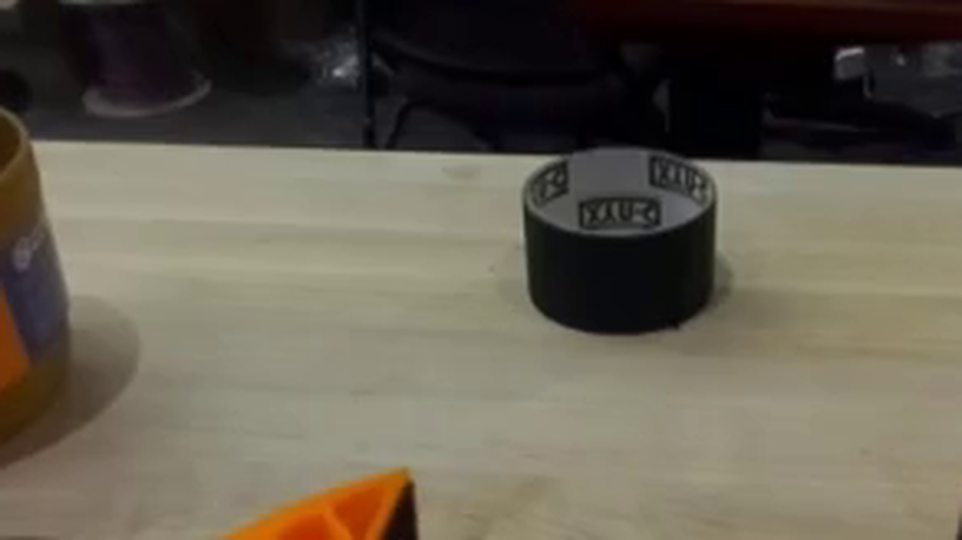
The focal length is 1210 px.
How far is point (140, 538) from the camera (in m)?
0.418
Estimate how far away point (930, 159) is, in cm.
263.6
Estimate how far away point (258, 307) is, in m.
0.538
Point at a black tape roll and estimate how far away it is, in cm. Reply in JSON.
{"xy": [621, 205], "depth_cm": 53.2}
